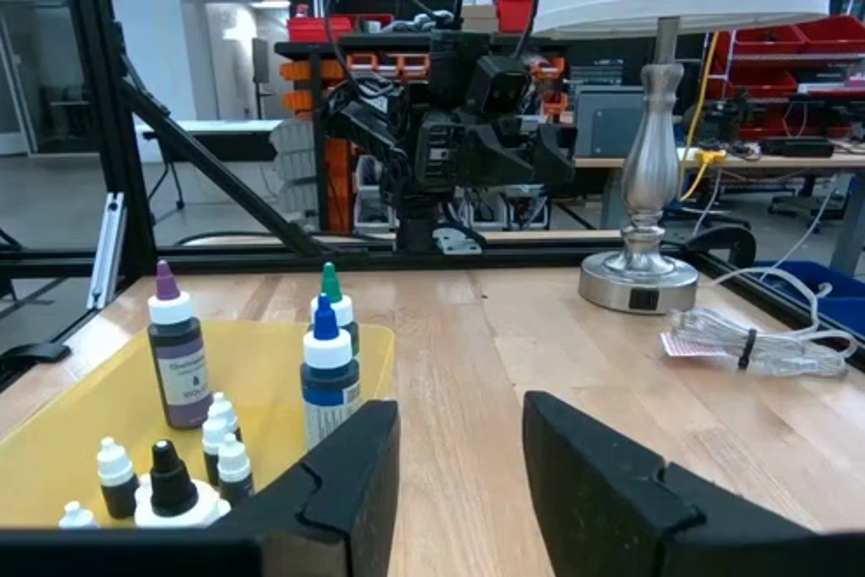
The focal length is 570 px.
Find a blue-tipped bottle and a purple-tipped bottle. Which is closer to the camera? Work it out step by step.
Blue-tipped bottle: pixel (328, 372), depth ≈ 27.9 cm
Purple-tipped bottle: pixel (173, 330), depth ≈ 37.3 cm
Comparison: 27.9 < 37.3
Closer to the camera: blue-tipped bottle
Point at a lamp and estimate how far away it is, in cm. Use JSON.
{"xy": [639, 281], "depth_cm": 59.1}
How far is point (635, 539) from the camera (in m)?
0.064
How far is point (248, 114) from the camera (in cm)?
465.9
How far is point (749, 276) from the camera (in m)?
0.628
